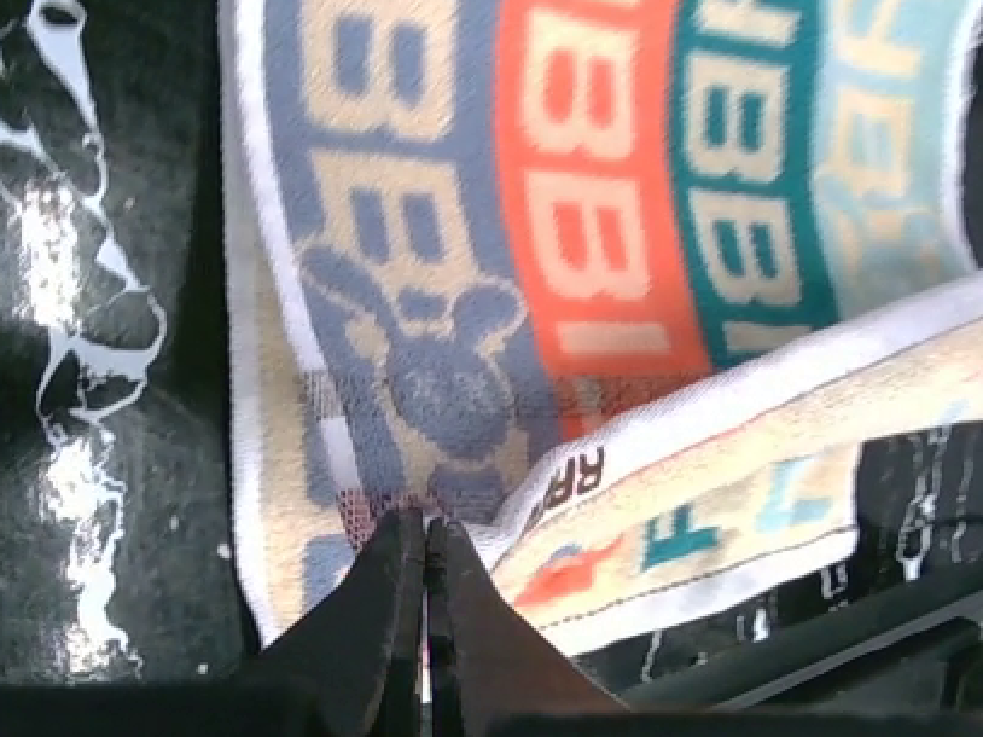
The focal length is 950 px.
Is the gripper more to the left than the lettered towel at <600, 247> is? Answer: Yes
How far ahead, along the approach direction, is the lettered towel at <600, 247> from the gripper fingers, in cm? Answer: 11.8 centimetres
